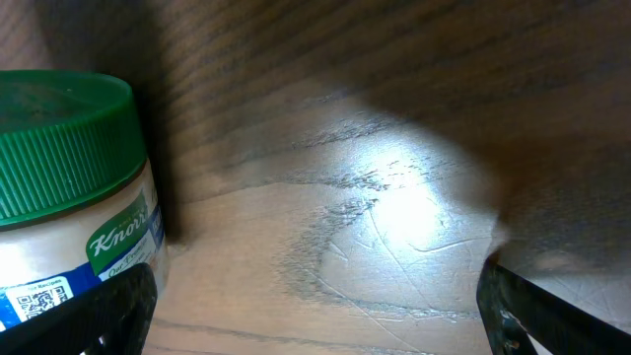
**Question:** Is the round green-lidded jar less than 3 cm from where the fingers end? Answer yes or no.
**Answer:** no

